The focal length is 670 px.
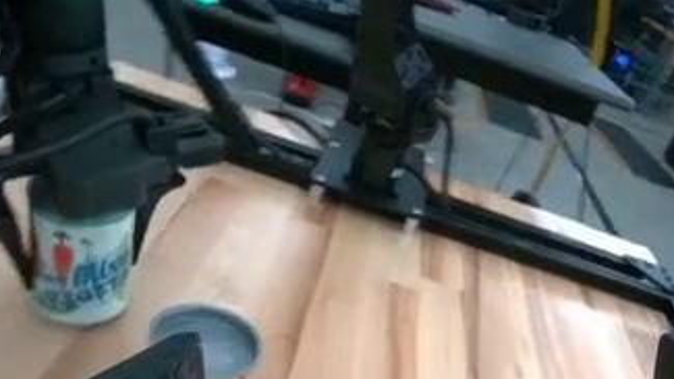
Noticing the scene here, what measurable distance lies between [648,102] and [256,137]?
465.7cm

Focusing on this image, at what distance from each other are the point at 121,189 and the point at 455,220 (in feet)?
1.428

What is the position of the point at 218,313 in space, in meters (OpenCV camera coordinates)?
(-0.072, 0.077, 0.410)

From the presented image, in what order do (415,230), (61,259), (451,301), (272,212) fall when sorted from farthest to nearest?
(415,230)
(272,212)
(451,301)
(61,259)

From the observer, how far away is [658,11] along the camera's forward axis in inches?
177.93

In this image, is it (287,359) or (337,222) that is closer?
(287,359)

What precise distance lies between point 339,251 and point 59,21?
1.138ft

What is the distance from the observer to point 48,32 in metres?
0.365

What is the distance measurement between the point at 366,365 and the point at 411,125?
11.49 inches

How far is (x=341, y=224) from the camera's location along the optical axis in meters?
0.694

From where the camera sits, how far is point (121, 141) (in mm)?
404

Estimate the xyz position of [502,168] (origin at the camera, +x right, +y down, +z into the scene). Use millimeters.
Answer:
(826, -99, 3298)

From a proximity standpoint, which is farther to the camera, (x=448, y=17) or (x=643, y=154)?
(x=643, y=154)

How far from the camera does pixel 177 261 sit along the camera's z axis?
547mm

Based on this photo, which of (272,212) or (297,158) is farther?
(297,158)

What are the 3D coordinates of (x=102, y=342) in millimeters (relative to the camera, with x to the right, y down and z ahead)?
(-152, 100, 438)

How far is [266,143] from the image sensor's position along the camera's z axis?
2.526 feet

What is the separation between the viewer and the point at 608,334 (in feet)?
2.153

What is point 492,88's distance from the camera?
1086 millimetres

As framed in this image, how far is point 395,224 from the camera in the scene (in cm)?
73.1

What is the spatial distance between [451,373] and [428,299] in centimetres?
10.2

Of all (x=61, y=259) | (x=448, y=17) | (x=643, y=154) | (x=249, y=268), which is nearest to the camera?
(x=61, y=259)

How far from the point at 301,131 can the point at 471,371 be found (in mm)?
438
